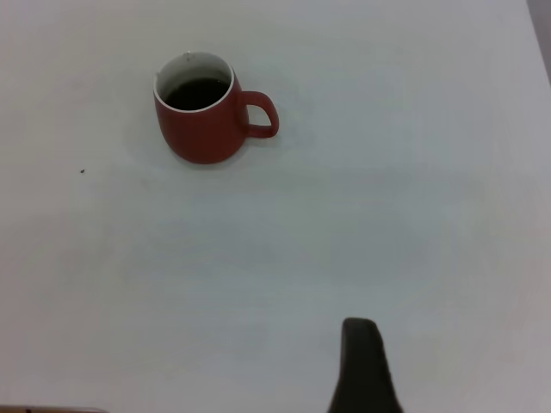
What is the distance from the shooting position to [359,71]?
610 mm

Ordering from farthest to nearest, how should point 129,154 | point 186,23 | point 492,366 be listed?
point 186,23 → point 129,154 → point 492,366

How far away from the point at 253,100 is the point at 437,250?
23.5 cm

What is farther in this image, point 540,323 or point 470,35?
point 470,35

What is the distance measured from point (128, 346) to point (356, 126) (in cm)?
32.4

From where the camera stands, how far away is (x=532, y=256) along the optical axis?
1.623 feet

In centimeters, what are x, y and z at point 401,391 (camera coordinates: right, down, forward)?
(10.9, 15.2, 44.1)

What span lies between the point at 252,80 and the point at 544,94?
32.5cm

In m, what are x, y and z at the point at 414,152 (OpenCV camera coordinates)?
(0.151, -0.062, 0.554)

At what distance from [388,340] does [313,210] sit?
0.144 metres

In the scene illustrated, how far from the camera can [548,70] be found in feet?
2.004

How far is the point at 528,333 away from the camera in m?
0.461

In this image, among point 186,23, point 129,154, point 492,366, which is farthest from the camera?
point 186,23

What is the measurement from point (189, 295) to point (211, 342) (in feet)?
0.161

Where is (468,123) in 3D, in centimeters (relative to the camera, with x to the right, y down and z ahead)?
(21.3, -9.5, 56.9)

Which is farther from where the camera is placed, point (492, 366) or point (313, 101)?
point (313, 101)

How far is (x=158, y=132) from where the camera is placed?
0.579 metres

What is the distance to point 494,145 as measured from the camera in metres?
0.555

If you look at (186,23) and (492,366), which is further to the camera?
(186,23)

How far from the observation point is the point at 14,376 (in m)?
0.460

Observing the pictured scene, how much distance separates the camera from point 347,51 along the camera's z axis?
62.6 centimetres

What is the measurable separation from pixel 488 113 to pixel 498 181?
87mm

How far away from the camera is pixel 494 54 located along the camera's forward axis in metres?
0.614
